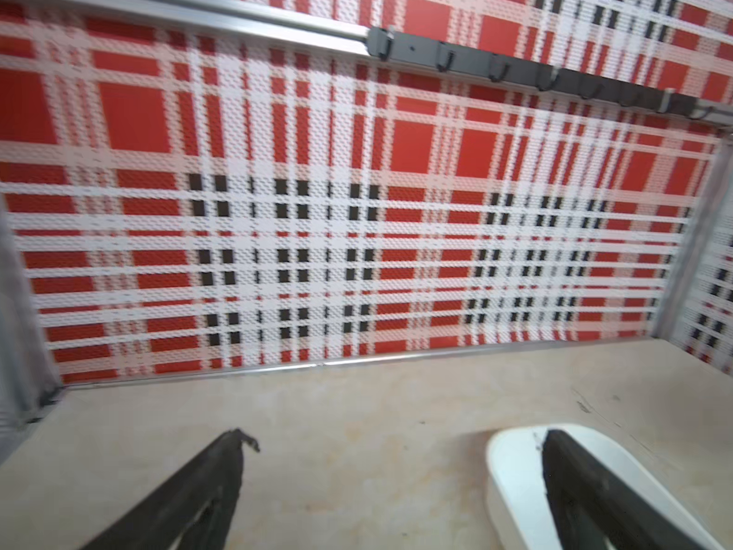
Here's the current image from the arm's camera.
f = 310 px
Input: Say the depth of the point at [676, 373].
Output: About 0.545 metres.
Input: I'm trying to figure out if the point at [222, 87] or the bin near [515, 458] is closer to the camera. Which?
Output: the bin near [515, 458]
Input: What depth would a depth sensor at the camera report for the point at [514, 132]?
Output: Maybe 0.511 metres.
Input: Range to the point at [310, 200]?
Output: Around 0.493 metres.
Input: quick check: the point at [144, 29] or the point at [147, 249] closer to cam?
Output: The point at [144, 29] is closest.
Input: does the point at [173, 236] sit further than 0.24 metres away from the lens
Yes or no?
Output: yes
